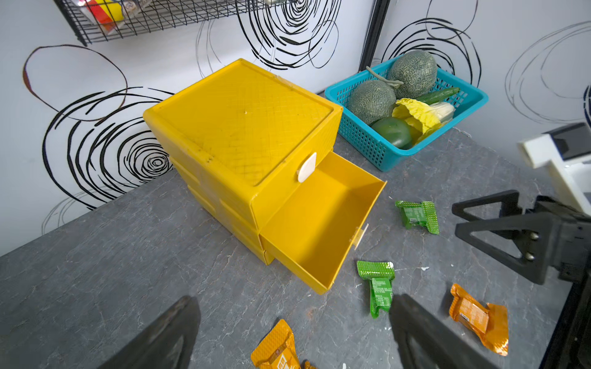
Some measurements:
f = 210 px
Question: how far away is the surface at (404, 303) from the camera in this shot
Answer: 8.6cm.

Question: So which is further, the surface at (157, 347) or the surface at (447, 26)?
Answer: The surface at (447, 26).

Question: Measure how far the surface at (456, 160) and the surface at (404, 303) are from each other.
Answer: 60.7cm.

Question: Measure how far the surface at (447, 26) and the surface at (167, 317) are from each other.
Answer: 81.0cm.

Question: distance from camera to the surface at (448, 151)?
Answer: 55.8cm.

Question: What's the straight distance from the surface at (448, 151) over to the surface at (126, 124)?
Answer: 77.5cm.

